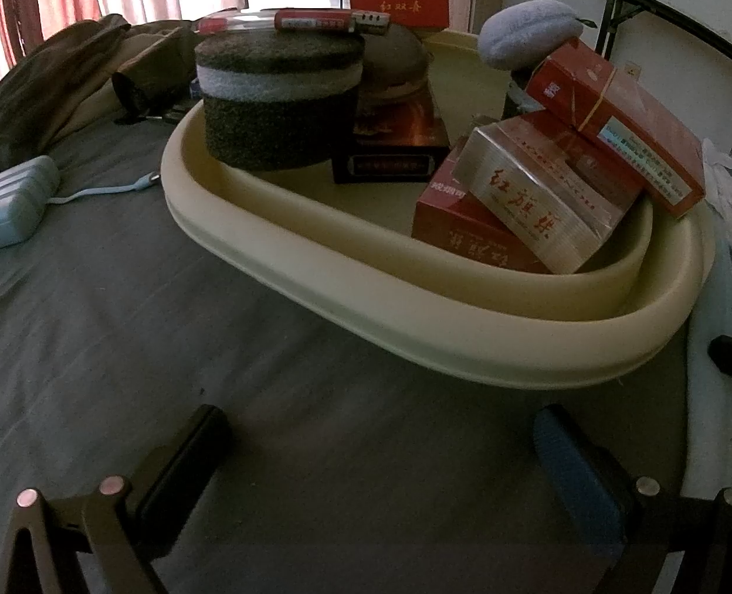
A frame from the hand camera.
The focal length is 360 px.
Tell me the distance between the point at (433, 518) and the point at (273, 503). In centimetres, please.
5

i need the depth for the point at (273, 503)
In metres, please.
0.09

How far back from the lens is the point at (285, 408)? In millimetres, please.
113

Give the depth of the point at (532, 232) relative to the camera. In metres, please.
0.10

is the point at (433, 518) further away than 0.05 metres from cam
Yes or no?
Yes

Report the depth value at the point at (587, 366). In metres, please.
0.07

